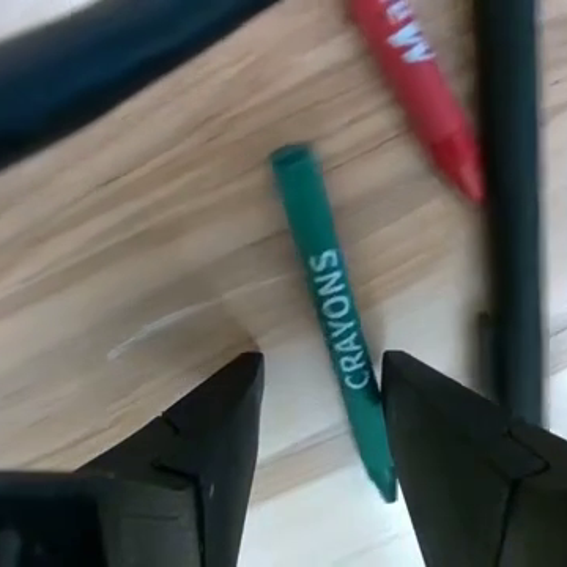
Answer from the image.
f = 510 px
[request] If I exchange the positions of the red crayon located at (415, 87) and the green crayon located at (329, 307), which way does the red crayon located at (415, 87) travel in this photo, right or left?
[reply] left
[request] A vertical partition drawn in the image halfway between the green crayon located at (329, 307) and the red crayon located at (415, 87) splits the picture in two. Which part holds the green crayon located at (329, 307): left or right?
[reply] left
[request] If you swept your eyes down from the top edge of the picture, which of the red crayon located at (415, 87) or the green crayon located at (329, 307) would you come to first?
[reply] the red crayon
